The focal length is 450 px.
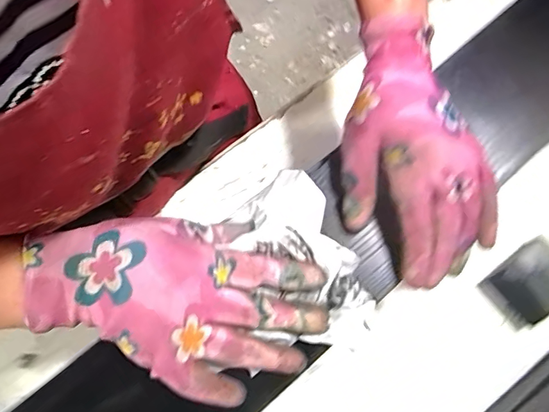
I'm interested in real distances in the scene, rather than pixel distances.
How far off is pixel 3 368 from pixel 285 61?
124.8cm

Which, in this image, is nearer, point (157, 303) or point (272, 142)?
point (157, 303)

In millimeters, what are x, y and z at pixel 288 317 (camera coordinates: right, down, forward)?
(9, 69, 277)

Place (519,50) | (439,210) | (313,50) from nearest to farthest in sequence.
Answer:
(439,210)
(519,50)
(313,50)

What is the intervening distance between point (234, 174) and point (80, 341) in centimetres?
21.8

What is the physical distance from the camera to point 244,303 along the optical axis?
0.892 feet

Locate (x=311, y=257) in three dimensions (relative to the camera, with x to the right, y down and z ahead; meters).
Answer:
(0.024, 0.033, 0.291)

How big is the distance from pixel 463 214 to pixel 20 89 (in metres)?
0.263

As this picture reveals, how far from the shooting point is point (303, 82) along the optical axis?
4.724 ft

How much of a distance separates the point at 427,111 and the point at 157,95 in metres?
0.171

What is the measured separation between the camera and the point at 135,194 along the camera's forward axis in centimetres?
40.9

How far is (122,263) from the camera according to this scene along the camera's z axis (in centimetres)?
26.3

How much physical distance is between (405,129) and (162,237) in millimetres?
166

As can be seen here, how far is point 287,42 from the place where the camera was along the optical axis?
4.843ft

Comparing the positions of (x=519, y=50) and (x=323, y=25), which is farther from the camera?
(x=323, y=25)

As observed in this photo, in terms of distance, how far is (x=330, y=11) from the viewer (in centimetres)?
147.8

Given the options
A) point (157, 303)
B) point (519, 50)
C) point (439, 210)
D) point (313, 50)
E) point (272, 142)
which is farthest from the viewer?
point (313, 50)

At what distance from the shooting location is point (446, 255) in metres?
0.300

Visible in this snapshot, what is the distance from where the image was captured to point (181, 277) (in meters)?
0.262

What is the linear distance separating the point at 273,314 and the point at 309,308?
0.081 feet

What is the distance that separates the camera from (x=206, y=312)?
0.880ft

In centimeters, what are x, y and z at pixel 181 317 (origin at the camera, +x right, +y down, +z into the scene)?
(-5.4, 6.5, 26.0)

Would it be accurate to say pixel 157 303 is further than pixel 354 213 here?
No
